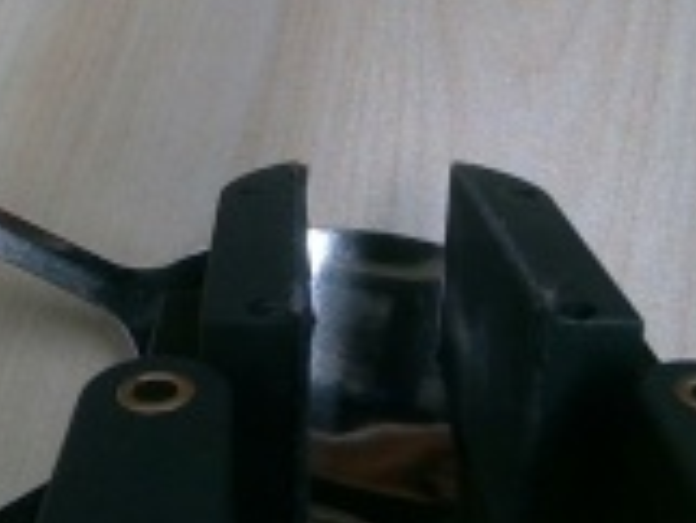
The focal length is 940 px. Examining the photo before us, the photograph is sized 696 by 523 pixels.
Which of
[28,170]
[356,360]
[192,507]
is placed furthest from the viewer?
[28,170]

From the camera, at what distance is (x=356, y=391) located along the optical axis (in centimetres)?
8.5

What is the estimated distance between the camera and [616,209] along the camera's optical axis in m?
0.13

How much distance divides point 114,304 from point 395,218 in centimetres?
3.7

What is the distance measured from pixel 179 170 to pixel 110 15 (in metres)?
0.03

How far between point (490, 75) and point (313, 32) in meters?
0.03

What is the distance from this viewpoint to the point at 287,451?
68 millimetres

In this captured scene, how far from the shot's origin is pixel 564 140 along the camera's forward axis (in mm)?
130

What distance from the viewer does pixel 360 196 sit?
0.403ft

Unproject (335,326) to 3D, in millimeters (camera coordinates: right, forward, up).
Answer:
(-1, 86, -6)

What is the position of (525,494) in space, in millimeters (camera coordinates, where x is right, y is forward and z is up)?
(13, 70, -17)

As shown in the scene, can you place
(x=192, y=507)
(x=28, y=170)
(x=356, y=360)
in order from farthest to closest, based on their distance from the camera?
(x=28, y=170), (x=356, y=360), (x=192, y=507)

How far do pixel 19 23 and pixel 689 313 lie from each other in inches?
3.82

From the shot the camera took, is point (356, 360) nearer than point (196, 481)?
No

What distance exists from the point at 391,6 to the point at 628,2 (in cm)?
3.7

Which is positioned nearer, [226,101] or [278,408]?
[278,408]

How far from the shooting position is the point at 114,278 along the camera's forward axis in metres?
0.11

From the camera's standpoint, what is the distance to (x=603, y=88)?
13.4 cm

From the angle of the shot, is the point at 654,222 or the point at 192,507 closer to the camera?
the point at 192,507

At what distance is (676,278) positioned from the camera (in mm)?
125

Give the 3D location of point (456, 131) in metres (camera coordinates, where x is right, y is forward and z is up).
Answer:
(0.015, 0.128, 0.018)

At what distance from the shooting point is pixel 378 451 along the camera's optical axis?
0.09 meters
